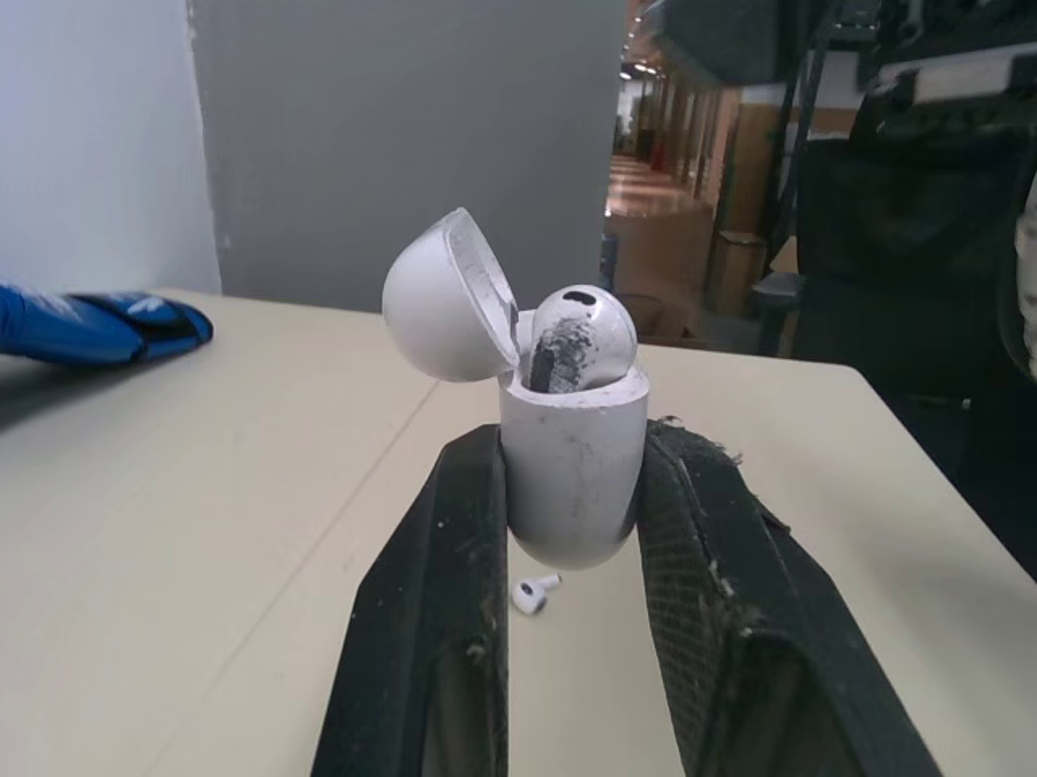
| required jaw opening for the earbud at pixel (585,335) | 0.014 m |
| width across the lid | 0.017 m |
